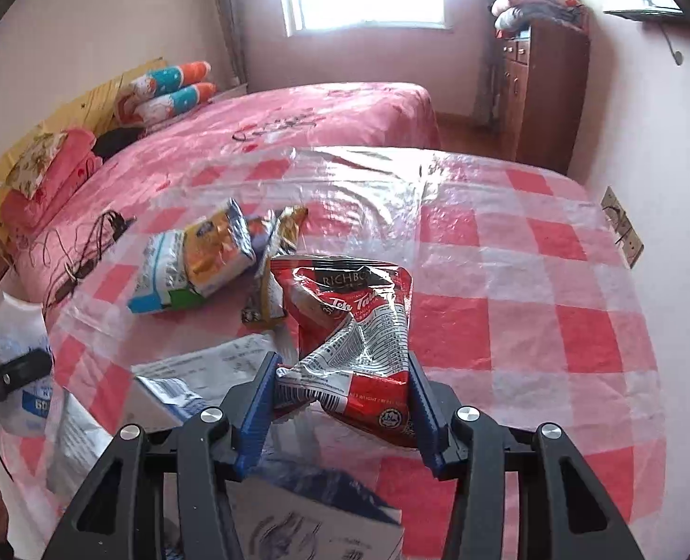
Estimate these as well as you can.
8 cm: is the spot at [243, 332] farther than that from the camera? yes
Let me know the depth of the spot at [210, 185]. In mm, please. 372 mm
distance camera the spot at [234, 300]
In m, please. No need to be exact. 0.22 m
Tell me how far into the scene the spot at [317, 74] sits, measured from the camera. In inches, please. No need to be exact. 85 in
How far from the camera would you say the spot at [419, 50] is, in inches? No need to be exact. 69 in
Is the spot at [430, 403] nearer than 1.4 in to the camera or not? no
